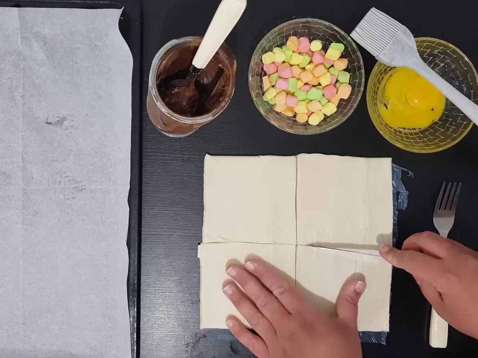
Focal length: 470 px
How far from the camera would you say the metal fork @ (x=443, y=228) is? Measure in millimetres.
It's about 549 mm away.
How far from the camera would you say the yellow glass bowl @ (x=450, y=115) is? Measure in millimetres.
It's about 543 mm away.
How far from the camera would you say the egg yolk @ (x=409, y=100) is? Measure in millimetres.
It's about 525 mm away.
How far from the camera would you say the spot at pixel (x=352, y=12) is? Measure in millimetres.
It's about 561 mm away.
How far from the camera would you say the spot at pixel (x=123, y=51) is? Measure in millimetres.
It's about 547 mm away.
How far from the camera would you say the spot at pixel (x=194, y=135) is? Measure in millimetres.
It's about 556 mm away.
